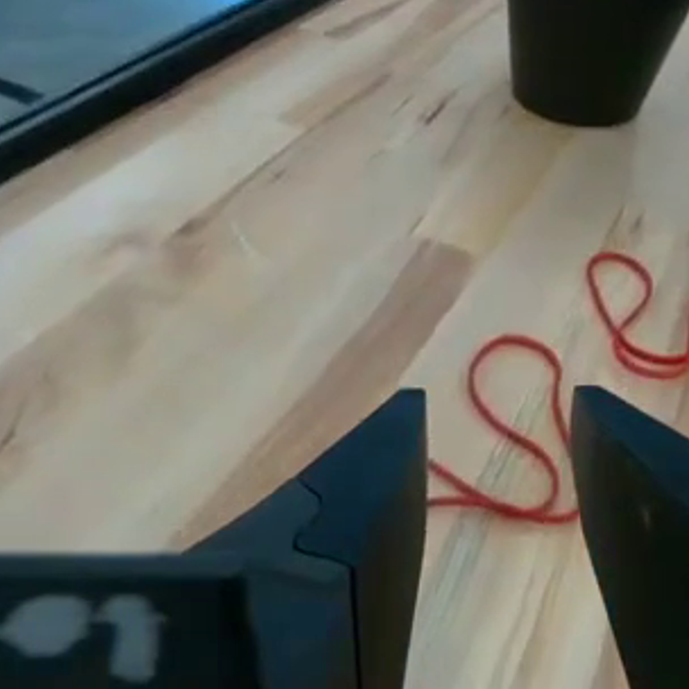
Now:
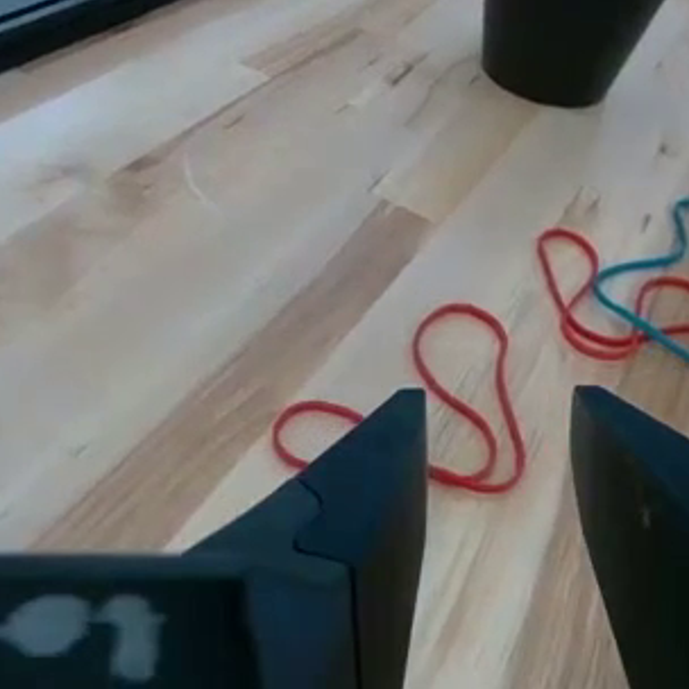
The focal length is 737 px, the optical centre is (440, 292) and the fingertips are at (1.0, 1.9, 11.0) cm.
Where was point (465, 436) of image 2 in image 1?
[526, 468]
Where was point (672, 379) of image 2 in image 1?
out of view
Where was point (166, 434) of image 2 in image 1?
[234, 488]
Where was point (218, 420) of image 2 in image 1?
[283, 470]
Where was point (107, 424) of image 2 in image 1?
[177, 484]
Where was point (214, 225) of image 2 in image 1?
[264, 279]
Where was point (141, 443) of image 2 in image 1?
[210, 499]
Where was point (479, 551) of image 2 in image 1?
[551, 583]
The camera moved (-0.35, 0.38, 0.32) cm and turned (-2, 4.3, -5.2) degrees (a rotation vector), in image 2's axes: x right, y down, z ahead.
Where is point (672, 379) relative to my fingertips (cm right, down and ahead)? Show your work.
In image 1: out of view, so can't triangulate
Depth by eye ≈ 29.1 cm
Right of the camera = (x − centre x) × depth / focal length = (672 − 440) × 29.1 / 737 = 9.2 cm
Down from the camera = (y − centre y) × depth / focal length = (379 − 292) × 29.1 / 737 = 3.4 cm
From the fingertips = (right, down, depth) − fingertips = (9.2, 3.4, 29.1) − (1.0, 1.9, 11.0) = (8.2, 1.5, 18.1) cm
If I closed now, would that point be between the fingertips? no
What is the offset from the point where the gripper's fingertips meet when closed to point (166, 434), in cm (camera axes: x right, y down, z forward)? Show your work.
In image 1: (234, 488)
Lens distortion: small
Without the rotation = (234, 488) rotated by (2, -4.3, 5.2) degrees = (159, 443)
Parallax in y = 443 − 434 = 9 px, too small to triangulate
Depth by eye ≈ 23.2 cm
Right of the camera = (x − centre x) × depth / focal length = (166 − 440) × 23.2 / 737 = -8.6 cm
Down from the camera = (y − centre y) × depth / focal length = (434 − 292) × 23.2 / 737 = 4.5 cm
From the fingertips = (right, down, depth) − fingertips = (-8.6, 4.5, 23.2) − (1.0, 1.9, 11.0) = (-9.6, 2.6, 12.2) cm
If I closed now, would that point be between the fingertips? no
